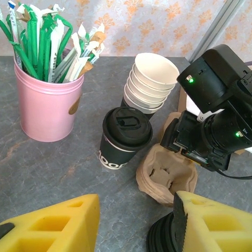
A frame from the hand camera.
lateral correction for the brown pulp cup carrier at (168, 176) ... Right.
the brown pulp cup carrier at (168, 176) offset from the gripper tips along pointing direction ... 265 millimeters.
